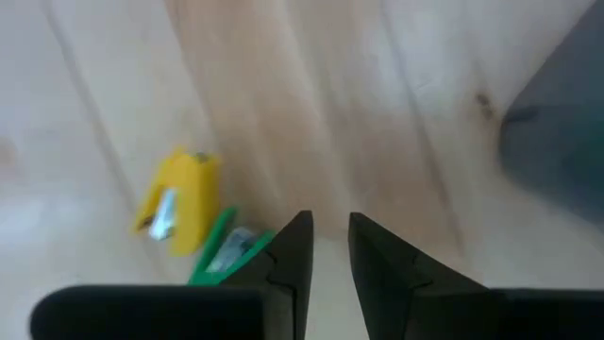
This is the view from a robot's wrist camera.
Looking through the camera, the yellow stapler at (177, 204) is about 11 cm away.
The distance from the camera to point (461, 104) is 11 cm.
Looking at point (2, 237) and point (414, 257), the one further back is point (2, 237).
From the viewpoint, point (527, 175) is farther than point (291, 269) by approximately 5 cm.
